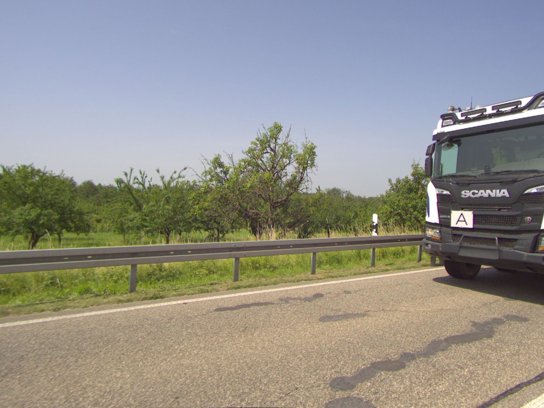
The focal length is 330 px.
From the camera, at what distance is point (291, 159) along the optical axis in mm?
12848

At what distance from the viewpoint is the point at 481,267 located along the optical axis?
7466 millimetres

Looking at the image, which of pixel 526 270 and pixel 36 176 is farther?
pixel 36 176

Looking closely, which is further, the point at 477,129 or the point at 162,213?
the point at 162,213

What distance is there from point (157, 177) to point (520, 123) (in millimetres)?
20039

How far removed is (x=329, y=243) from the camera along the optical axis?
7.99 meters

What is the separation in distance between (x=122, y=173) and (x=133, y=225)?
15.4 feet

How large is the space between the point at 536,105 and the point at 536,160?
5.38 ft

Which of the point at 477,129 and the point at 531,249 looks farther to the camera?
the point at 477,129

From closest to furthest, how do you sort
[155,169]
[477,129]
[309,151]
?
[477,129] → [309,151] → [155,169]

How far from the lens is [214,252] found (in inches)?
250

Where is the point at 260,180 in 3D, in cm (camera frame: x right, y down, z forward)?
(-39, -76, 1130)

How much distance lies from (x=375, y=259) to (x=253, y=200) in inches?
196

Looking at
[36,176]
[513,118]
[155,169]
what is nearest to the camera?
[513,118]

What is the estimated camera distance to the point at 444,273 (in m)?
7.65

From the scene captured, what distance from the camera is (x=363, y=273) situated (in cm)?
741

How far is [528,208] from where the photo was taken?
20.9ft

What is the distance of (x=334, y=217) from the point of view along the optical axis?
111 feet

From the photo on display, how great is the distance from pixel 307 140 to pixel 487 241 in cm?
720

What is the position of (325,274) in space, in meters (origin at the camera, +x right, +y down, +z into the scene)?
(1.13, 1.44, 7.15)

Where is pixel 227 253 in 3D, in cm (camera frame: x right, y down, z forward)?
(-88, 92, 648)

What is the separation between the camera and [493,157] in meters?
8.42

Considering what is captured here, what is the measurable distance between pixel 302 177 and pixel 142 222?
11.5 m
